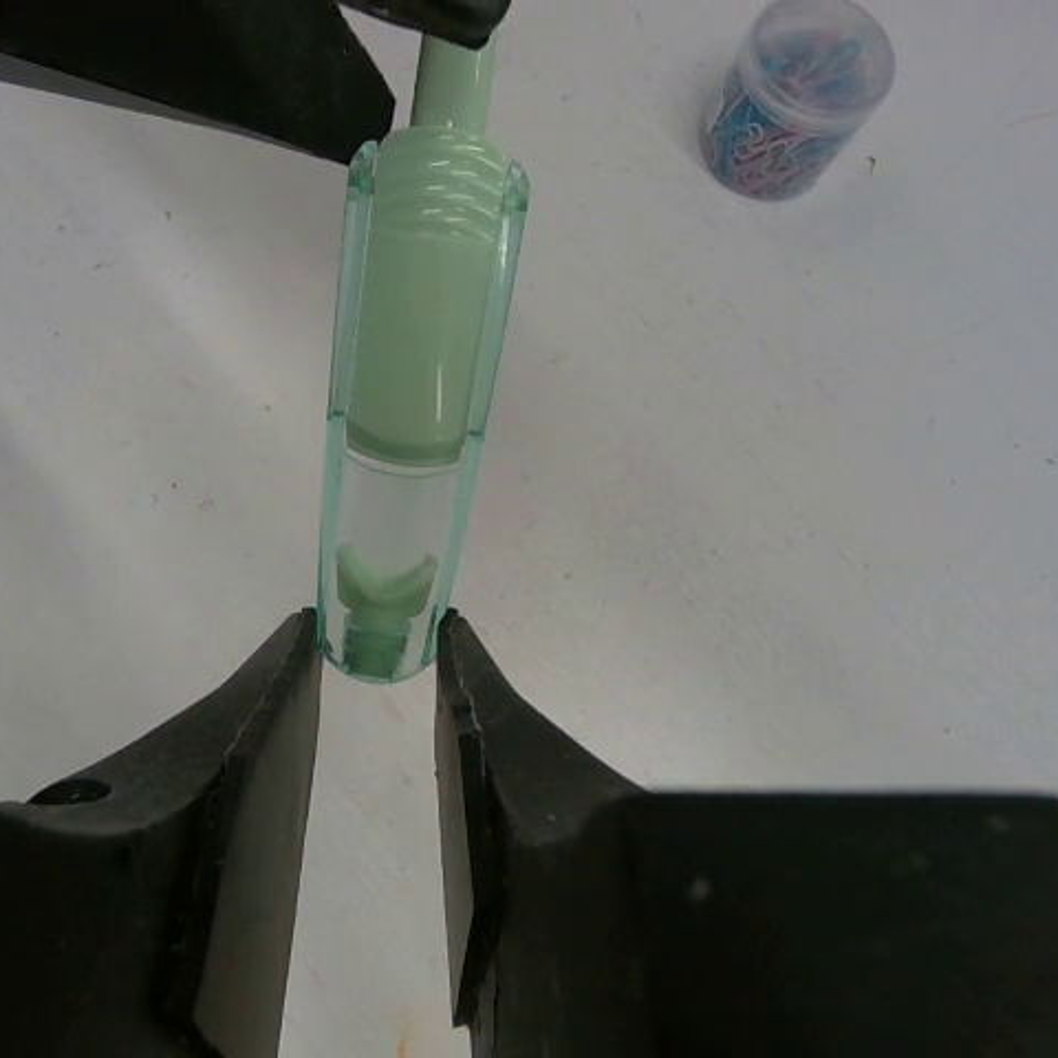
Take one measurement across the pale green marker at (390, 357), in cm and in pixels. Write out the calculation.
Actual size: about 2.6 cm
Edges: (333, 352), (497, 367)
Size in the image = sqrt((497 - 333)^2 + (367 - 352)^2) = 165 px
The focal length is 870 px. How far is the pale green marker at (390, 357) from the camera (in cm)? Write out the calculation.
Distance = focal length * actual size / size in the image = 870 * 2.6 / 165 = 13.7 cm
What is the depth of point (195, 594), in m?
0.316
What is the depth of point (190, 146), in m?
0.362
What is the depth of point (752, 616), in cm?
32.9
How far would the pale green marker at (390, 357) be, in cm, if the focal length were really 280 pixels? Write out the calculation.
Distance = focal length * actual size / size in the image = 280 * 2.6 / 165 = 4.4 cm
